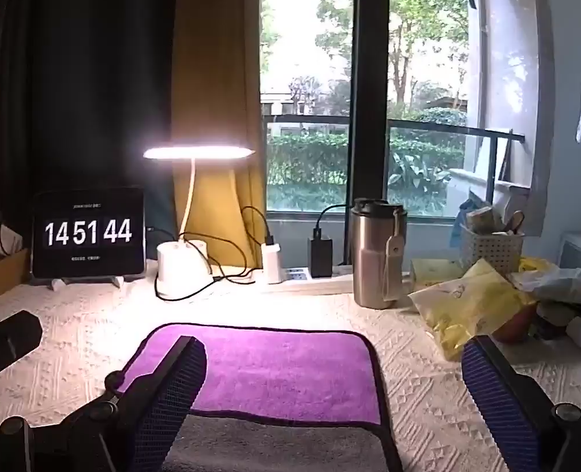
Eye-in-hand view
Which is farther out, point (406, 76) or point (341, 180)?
point (406, 76)

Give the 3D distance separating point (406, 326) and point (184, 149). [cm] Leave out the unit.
39.8

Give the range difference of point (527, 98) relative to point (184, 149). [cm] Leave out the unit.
143.6

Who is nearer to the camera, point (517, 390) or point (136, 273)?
point (517, 390)

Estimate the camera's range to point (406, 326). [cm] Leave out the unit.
48.8

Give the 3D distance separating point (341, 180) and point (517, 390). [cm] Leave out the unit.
155.4

